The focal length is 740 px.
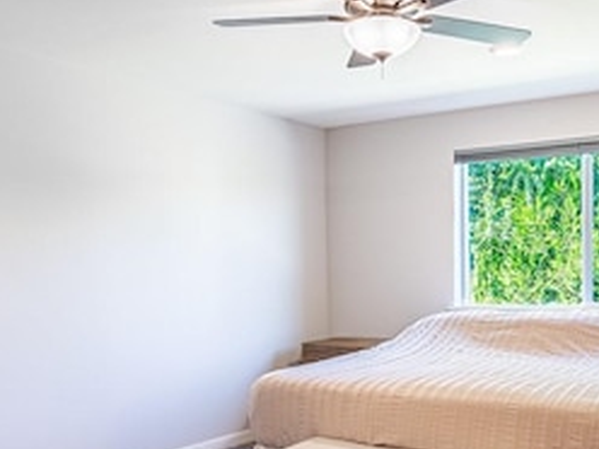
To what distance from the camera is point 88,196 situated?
163 inches

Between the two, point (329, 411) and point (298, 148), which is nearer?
point (329, 411)

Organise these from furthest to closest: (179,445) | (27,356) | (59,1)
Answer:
1. (179,445)
2. (27,356)
3. (59,1)

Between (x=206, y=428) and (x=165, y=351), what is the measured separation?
62 centimetres

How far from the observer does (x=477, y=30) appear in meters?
2.74

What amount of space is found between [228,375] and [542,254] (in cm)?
225

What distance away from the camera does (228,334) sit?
4887 millimetres

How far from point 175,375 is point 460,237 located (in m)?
2.17

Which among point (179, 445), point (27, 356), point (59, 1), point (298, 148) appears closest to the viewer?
point (59, 1)

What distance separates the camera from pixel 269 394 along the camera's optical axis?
11.2ft

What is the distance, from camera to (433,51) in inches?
148

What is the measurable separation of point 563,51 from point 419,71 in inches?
31.3

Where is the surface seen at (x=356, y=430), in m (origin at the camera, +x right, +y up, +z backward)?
(0.25, -0.90, -3.13)

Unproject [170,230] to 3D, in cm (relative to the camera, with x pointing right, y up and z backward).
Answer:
(-77, -5, -457)

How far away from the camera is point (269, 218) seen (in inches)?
208

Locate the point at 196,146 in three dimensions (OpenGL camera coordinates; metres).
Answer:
(-0.63, 0.49, -4.75)

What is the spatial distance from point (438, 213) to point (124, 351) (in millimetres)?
2341

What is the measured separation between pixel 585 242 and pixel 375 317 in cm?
163

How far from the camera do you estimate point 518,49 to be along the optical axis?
12.0 feet

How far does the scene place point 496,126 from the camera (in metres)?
4.98

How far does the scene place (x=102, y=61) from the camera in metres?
4.05

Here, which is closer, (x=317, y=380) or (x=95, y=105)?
(x=317, y=380)

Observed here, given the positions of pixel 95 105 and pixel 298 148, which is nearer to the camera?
pixel 95 105
